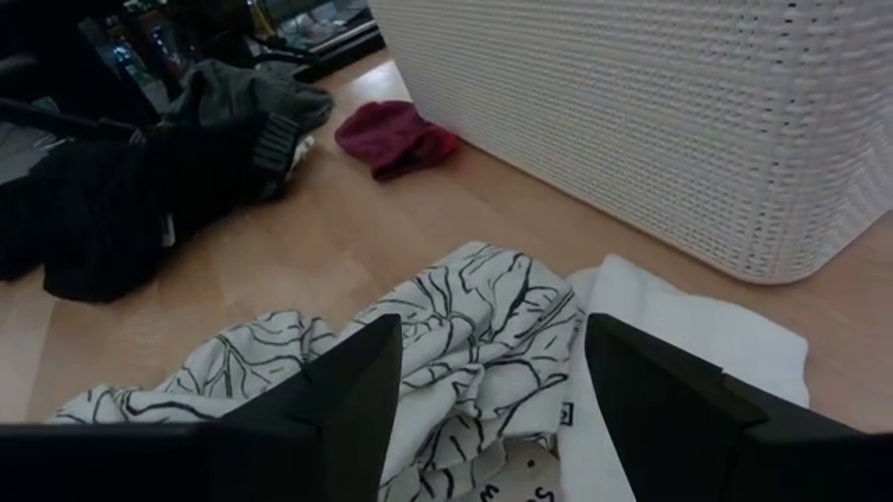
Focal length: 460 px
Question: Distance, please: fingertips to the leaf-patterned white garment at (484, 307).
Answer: about 2.5 inches

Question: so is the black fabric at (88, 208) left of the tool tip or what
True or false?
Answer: true

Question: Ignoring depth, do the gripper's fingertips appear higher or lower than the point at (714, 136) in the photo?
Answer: lower

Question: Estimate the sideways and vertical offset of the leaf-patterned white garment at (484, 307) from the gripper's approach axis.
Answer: 0.1 inches to the right, then 1.0 inches down

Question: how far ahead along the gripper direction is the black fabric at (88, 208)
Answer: about 9.2 inches

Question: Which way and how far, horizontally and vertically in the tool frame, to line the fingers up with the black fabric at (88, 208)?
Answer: 11.3 inches to the left, then 1.3 inches down

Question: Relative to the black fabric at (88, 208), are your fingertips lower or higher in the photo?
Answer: lower

